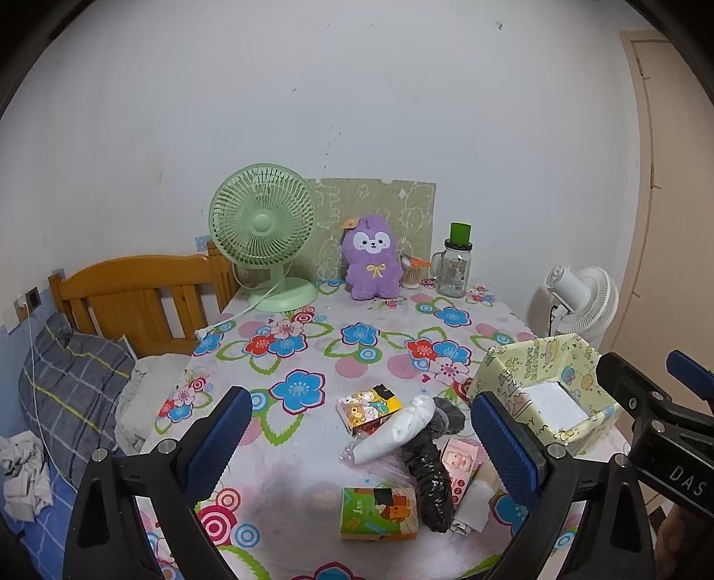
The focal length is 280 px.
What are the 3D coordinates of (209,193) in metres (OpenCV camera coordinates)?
(-0.412, -0.323, 0.619)

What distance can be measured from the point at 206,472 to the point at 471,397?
1.151ft

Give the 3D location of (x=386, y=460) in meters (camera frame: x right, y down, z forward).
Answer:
(0.030, 0.169, 0.280)

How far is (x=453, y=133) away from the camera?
610mm

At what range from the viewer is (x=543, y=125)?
23.04 inches

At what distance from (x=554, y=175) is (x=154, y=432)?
3.944 ft

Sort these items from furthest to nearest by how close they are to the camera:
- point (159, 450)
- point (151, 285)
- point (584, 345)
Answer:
point (151, 285) → point (584, 345) → point (159, 450)

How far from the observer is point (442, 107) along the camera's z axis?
572 mm

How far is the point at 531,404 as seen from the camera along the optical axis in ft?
0.746

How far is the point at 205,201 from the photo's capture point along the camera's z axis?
2.059 ft

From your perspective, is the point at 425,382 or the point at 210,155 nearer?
the point at 425,382

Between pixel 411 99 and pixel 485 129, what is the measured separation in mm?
231

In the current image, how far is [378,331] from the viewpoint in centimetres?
53.6

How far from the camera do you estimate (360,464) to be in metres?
0.279

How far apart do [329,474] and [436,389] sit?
0.203m

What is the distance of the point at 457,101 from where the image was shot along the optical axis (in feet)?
1.850

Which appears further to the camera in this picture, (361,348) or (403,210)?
(403,210)

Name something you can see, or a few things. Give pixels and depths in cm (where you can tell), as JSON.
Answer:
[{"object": "folded white cloth", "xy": [472, 509], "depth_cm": 20.7}, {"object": "floral tablecloth", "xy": [312, 348], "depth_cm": 48.4}, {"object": "pink tissue pack", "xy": [459, 466], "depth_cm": 26.3}, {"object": "yellow cartoon pack", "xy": [367, 406], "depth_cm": 33.1}, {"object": "glass jar", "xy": [454, 267]}, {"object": "green tissue pack", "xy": [379, 512], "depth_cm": 20.4}]
